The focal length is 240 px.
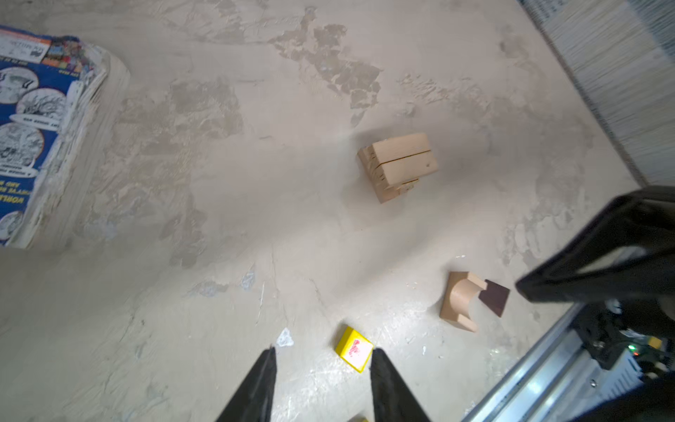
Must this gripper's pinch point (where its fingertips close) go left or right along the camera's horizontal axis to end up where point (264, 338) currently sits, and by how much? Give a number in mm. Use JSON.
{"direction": "left", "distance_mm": 61}

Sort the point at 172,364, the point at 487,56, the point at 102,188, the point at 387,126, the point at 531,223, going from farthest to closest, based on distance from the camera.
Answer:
the point at 487,56 → the point at 531,223 → the point at 387,126 → the point at 102,188 → the point at 172,364

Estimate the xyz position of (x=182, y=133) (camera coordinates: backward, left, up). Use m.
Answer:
(-0.278, 0.166, 0.077)

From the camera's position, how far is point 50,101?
22.5 cm

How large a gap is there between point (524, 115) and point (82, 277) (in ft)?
2.23

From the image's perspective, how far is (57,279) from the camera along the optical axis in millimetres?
218

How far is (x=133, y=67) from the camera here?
0.28m

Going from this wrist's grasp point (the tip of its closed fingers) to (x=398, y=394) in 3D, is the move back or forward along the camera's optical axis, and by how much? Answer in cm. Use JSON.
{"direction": "back", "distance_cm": 2.8}

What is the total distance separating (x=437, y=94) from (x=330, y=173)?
0.24 m

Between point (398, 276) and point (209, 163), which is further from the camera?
point (398, 276)

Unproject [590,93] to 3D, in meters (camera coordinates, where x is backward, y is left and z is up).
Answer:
(-0.528, -0.596, 0.230)

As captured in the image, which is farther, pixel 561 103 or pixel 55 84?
pixel 561 103

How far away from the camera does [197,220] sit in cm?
25.9

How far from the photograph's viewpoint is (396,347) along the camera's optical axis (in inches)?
10.93

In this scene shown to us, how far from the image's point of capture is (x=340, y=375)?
0.26m

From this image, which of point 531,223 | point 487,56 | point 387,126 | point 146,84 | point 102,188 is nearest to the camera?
point 102,188

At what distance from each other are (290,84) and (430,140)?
0.744ft

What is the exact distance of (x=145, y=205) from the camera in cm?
25.0

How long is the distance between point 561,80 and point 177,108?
730mm

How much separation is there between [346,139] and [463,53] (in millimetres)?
313

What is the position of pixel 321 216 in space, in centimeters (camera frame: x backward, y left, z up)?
(-29.5, 0.3, -1.5)

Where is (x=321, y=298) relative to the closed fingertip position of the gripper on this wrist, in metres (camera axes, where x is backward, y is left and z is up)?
(-0.176, 0.003, -0.051)

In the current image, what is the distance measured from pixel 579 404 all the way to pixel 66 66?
2.340 ft

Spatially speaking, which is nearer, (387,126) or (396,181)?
(396,181)

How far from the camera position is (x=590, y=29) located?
0.50 meters

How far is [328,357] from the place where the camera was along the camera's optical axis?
0.26 m

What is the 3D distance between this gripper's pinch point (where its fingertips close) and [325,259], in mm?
189
